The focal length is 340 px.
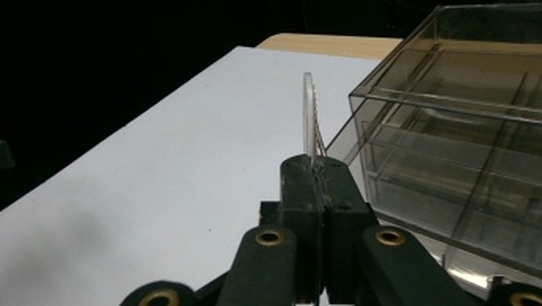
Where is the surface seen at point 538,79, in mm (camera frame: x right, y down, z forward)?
(194, -54, 241)

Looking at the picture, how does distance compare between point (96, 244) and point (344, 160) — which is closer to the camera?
point (344, 160)

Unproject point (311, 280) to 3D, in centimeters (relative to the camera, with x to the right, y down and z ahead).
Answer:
(1.0, 3.0, 7.8)

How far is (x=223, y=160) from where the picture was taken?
0.37 metres

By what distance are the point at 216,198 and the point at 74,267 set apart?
0.468ft

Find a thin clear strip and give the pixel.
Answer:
(308, 120)

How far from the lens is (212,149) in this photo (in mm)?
393

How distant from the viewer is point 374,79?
0.691ft

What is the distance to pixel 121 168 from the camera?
1.381ft

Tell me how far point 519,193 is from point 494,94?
4.96 inches

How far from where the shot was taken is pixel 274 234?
0.232ft

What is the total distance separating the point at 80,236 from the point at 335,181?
1.128 feet

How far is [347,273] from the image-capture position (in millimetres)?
75

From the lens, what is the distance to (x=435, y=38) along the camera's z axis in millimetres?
270

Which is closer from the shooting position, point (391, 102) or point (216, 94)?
point (391, 102)

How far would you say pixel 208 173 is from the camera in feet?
1.19

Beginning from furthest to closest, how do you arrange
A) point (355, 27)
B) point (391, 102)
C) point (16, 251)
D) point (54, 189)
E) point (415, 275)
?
point (355, 27) > point (54, 189) > point (16, 251) > point (391, 102) > point (415, 275)

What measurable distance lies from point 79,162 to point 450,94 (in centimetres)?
45.2
